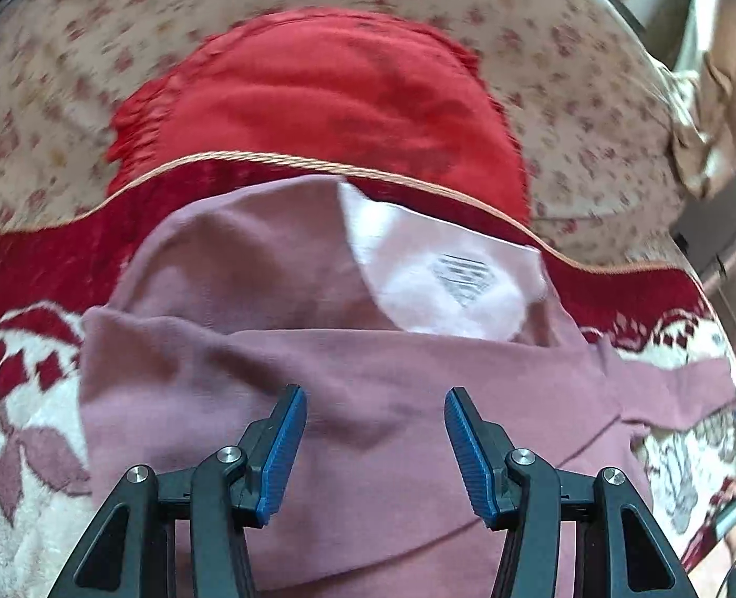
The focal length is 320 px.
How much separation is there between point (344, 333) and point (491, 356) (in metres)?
0.112

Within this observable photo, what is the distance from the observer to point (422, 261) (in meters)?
0.194

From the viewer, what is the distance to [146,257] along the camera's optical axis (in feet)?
0.432

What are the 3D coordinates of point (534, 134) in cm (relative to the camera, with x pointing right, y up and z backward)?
(23.1, 23.5, -36.9)

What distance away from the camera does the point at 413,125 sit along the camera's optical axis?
21.5cm

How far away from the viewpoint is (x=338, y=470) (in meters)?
0.132

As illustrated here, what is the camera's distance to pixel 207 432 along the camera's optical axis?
4.45 inches

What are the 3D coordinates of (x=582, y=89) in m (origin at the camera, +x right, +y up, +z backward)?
(0.337, 0.342, -0.350)

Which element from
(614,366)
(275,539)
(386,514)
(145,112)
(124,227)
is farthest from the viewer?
(614,366)

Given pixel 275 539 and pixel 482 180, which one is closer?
pixel 275 539

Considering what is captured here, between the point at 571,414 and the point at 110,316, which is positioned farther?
the point at 571,414

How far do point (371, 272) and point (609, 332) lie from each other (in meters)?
0.380

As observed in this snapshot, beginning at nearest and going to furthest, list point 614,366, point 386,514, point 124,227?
point 386,514
point 124,227
point 614,366

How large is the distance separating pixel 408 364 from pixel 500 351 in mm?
85

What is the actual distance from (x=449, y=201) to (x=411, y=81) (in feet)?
0.334

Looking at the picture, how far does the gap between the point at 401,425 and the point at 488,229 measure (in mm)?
157

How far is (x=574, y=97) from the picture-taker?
0.361 metres

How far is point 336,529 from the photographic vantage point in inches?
4.43

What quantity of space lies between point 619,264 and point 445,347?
545 millimetres

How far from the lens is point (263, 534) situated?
0.322 feet

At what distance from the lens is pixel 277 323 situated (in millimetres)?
157

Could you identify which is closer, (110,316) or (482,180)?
(110,316)

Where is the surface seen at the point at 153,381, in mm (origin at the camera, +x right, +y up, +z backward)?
(-92, -34, -113)
